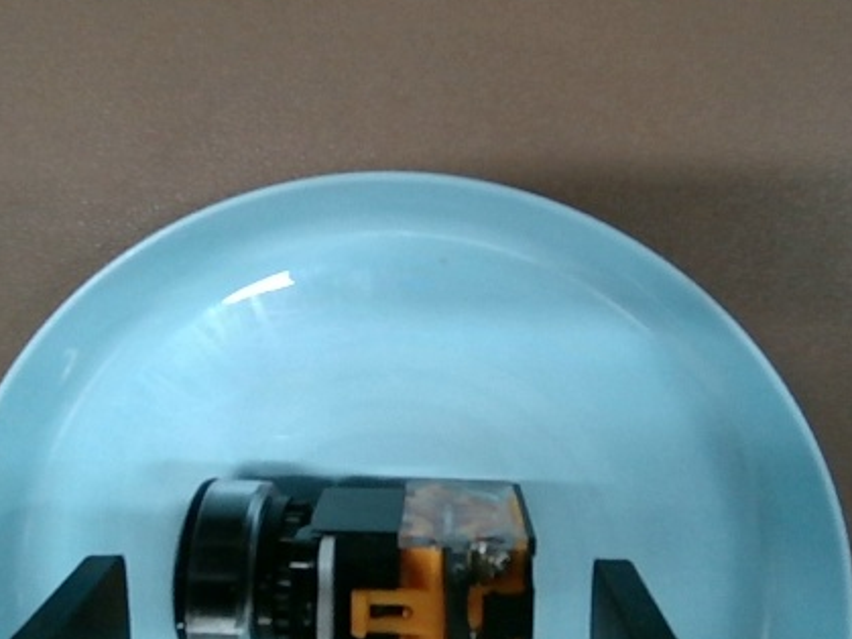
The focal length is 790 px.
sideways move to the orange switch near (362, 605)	Right: 2 mm
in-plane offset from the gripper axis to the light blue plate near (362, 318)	Right: 1 mm, up: 59 mm
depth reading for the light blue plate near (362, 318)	164 mm
